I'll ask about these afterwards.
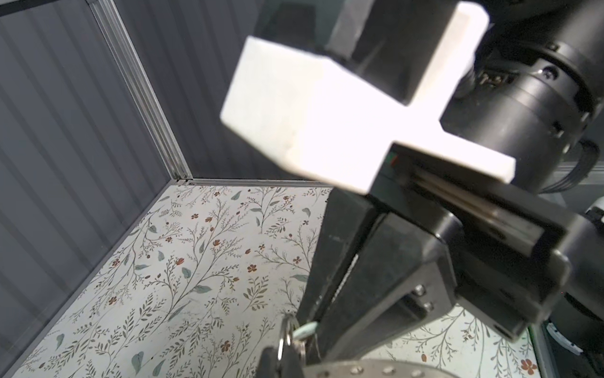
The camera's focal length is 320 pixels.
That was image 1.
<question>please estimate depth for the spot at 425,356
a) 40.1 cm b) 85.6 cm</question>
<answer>a</answer>
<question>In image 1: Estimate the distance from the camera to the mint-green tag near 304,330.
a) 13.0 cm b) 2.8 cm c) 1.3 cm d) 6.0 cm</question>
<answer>a</answer>
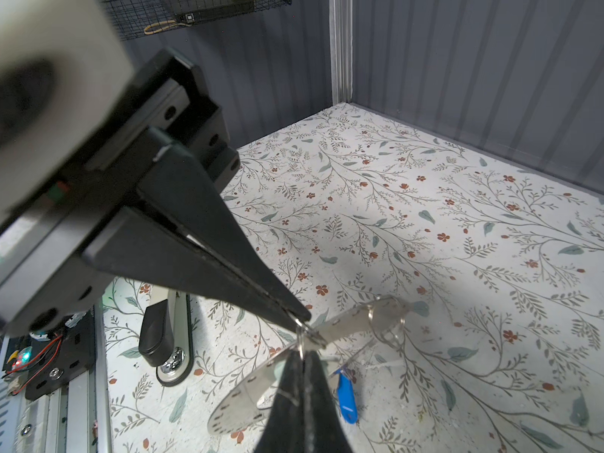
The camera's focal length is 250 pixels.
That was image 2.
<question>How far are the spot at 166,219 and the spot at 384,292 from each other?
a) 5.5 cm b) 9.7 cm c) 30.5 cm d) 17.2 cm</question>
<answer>c</answer>
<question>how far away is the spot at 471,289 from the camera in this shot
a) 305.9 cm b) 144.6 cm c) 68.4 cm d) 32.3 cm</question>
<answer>d</answer>
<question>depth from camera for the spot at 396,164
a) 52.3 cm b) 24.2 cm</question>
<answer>a</answer>
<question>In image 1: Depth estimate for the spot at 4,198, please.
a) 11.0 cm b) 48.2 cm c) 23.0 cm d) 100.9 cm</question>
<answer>b</answer>
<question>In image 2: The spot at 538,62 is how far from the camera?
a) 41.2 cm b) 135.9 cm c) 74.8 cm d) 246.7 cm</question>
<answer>a</answer>
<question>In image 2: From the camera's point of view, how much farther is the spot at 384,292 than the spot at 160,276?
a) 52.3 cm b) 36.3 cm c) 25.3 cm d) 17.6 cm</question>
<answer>c</answer>
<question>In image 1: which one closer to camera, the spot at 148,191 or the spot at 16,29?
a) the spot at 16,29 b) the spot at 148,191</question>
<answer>a</answer>
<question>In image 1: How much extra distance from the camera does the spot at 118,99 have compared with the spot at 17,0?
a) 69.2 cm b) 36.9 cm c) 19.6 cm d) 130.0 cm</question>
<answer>c</answer>
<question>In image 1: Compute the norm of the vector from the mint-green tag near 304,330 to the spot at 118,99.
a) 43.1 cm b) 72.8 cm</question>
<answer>b</answer>
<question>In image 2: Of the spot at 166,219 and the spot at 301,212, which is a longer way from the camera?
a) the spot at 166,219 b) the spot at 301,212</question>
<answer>b</answer>
